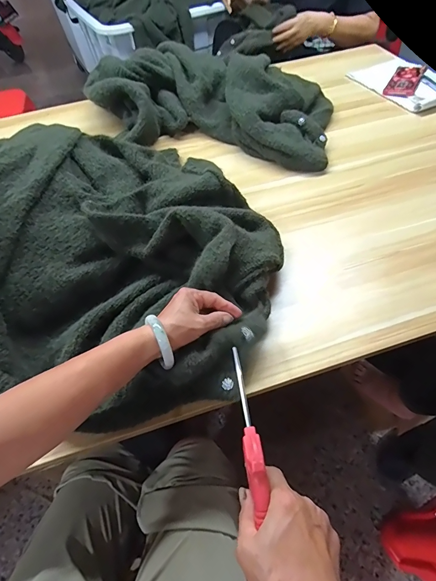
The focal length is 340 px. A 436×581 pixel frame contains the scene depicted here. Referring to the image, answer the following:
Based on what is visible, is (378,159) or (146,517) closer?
(146,517)

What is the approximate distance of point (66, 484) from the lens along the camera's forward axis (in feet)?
1.762

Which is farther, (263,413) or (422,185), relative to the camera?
(263,413)

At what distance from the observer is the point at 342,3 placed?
1.098 meters

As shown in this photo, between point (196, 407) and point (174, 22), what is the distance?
54.83 inches

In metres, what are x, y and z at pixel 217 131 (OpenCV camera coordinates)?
(-0.002, -0.386, 0.816)

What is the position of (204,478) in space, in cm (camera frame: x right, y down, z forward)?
(-2.0, 27.8, 49.6)

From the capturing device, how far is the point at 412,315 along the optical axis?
49.7 centimetres

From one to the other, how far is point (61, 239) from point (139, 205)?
13.4cm

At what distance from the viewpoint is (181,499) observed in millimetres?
487

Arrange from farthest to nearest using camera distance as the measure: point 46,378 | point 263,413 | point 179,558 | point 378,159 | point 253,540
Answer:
point 263,413 > point 378,159 > point 179,558 > point 46,378 > point 253,540

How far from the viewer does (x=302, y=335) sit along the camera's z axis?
0.491m

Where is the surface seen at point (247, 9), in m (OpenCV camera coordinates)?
(0.107, -1.004, 1.199)

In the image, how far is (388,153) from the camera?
74.6 cm

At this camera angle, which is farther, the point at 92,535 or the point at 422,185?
the point at 422,185

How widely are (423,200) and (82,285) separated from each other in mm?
639

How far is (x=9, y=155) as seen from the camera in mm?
528

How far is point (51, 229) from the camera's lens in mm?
515

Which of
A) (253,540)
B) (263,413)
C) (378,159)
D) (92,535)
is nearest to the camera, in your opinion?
(253,540)

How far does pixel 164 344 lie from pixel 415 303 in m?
0.381

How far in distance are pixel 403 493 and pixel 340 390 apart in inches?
12.44

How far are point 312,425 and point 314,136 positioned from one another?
2.729ft

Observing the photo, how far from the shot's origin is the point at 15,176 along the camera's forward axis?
1.702 ft
